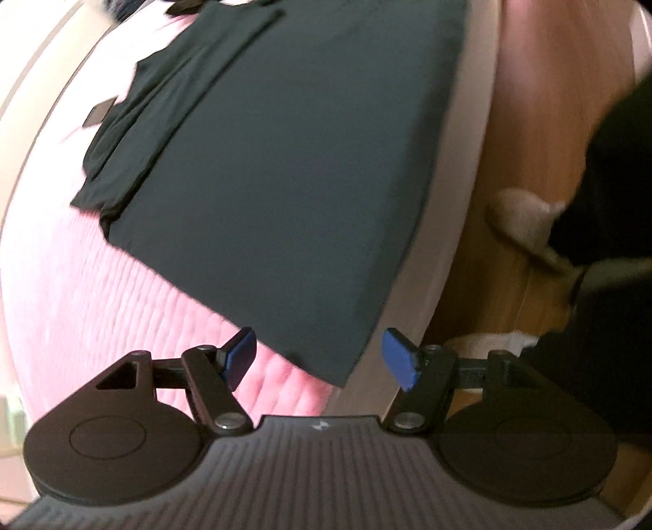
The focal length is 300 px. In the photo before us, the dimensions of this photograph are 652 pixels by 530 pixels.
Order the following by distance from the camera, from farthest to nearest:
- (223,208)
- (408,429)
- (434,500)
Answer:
(223,208) → (408,429) → (434,500)

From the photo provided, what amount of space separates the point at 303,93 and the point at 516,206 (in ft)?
1.885

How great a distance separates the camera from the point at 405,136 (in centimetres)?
22.7

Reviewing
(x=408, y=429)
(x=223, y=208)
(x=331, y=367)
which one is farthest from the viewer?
(x=223, y=208)

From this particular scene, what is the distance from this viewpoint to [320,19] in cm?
30.0

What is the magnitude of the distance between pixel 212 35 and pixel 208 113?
0.223 metres

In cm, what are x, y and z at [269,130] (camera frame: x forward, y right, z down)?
(28.1, -5.5, -14.1)

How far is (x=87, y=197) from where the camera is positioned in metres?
0.396

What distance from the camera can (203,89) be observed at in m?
0.345

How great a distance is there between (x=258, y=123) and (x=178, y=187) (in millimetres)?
118

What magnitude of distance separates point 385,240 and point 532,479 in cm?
19.3

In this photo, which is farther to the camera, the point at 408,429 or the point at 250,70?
the point at 250,70

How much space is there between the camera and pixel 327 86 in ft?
0.876

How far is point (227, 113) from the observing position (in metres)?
0.314

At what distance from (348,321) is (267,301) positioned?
0.222 ft

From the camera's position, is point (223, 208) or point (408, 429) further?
point (223, 208)

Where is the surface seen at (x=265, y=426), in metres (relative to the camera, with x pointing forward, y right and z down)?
(0.061, -0.013, 0.035)

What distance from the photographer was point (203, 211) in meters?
0.290

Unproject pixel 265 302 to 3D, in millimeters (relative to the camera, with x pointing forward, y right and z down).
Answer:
(240, -46, 25)

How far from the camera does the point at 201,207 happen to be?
0.959 feet

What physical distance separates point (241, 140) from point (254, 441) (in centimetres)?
30.3

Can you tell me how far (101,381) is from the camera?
0.069 metres

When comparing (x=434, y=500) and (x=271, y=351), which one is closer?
(x=434, y=500)
